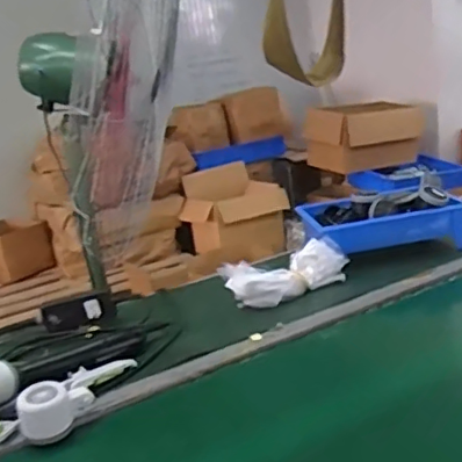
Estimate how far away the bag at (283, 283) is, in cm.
114.1
